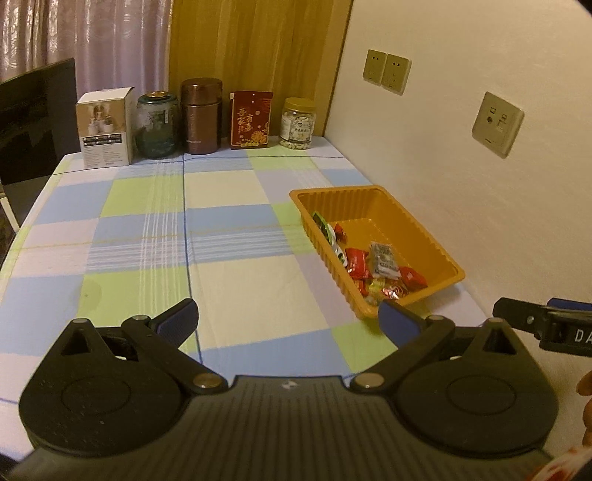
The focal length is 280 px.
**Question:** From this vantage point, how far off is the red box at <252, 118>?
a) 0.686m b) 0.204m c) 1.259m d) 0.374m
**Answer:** a

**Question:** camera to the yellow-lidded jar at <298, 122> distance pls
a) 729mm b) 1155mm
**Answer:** a

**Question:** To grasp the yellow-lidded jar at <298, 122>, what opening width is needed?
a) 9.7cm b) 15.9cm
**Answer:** a

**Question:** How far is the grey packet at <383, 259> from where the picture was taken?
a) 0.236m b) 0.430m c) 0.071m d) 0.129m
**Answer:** b

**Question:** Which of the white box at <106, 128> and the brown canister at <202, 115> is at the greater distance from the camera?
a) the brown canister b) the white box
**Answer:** a

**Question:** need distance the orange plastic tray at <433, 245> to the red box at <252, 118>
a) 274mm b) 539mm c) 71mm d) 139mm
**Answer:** b

